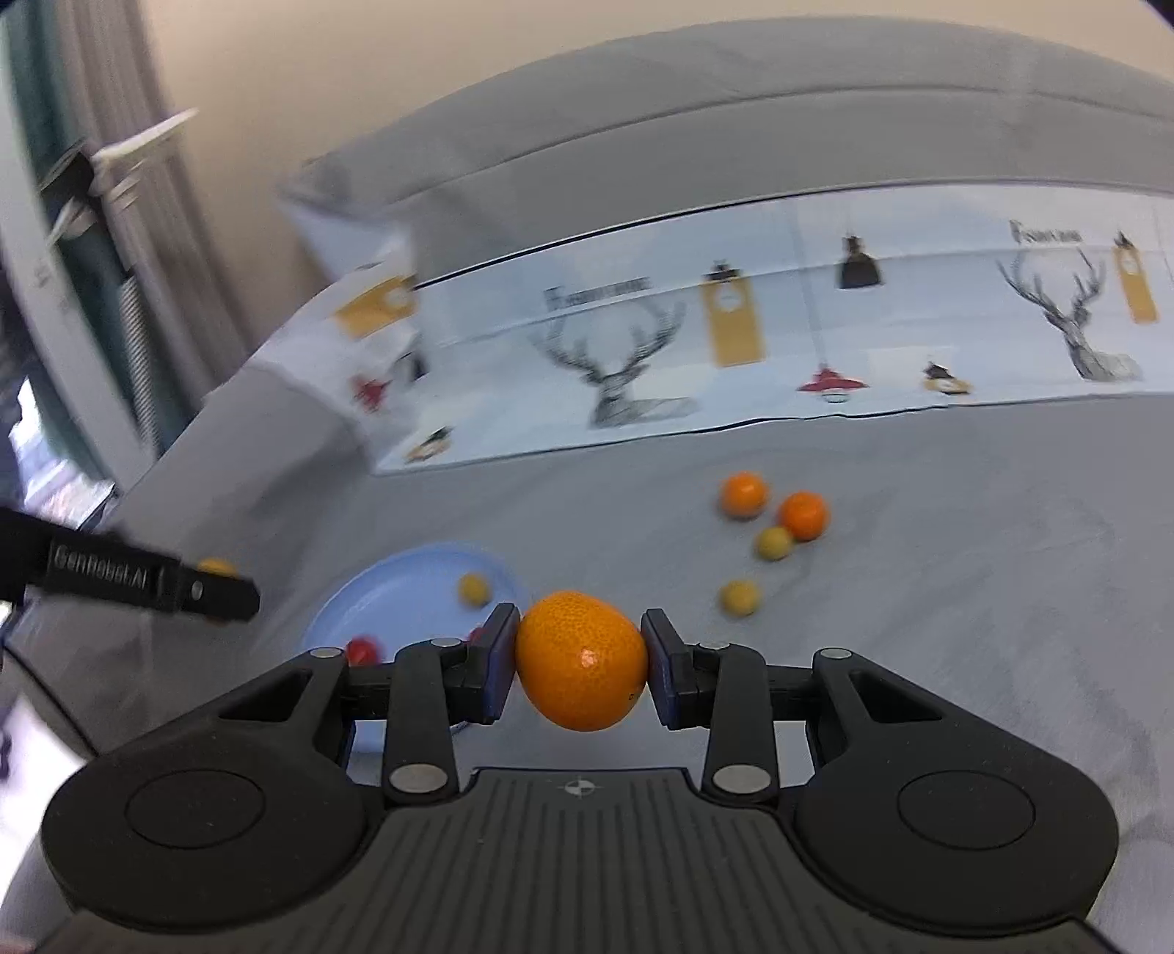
Q: In a camera frame with z pointing forward, is the z-offset from the orange at 580,657 to the yellow fruit at 739,594 positive or negative?
A: Positive.
Q: Sorting items by how far they are from the camera, closest first, does the yellow fruit at 739,594 come after the orange at 580,657?
A: Yes.
Q: Placing a thin print of this photo face down on a lightbox and looking down through the paper, which side would the blue plate at 401,601 appear on: right or left?
A: Right.
